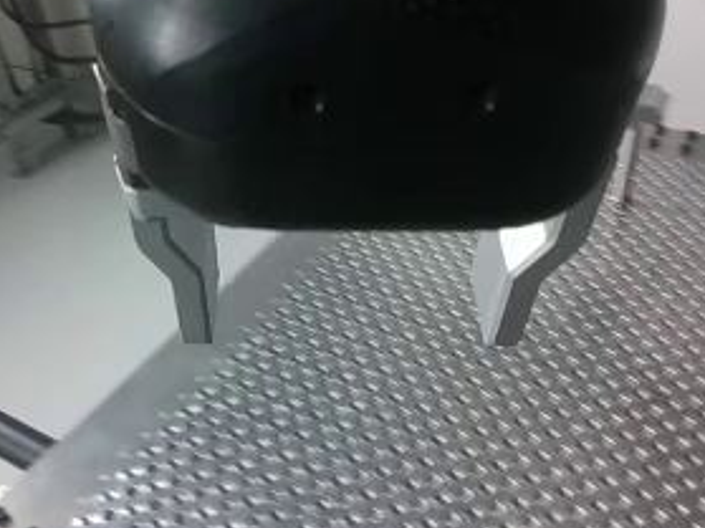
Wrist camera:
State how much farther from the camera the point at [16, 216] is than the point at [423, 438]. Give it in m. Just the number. 1.55
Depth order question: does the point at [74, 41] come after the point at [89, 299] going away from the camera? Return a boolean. true
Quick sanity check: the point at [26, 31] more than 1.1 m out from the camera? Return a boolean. true
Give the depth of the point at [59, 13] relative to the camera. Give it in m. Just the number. 2.15
